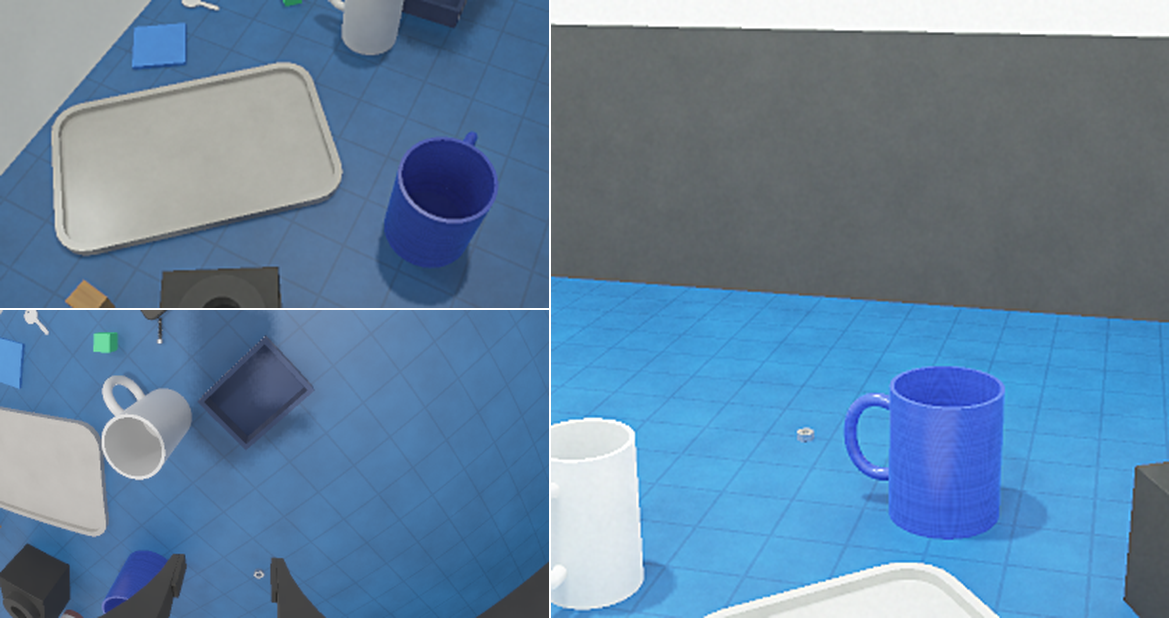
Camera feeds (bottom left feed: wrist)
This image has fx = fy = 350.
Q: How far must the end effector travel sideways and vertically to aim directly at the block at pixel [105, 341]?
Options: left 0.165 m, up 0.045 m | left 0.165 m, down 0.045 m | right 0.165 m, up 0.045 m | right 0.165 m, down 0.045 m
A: left 0.165 m, up 0.045 m
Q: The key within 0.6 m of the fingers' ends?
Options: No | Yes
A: Yes
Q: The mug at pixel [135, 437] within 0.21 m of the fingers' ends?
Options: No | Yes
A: No
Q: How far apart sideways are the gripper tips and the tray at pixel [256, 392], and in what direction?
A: Right 0.004 m.
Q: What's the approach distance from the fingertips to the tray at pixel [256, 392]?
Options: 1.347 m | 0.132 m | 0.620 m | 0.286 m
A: 0.286 m
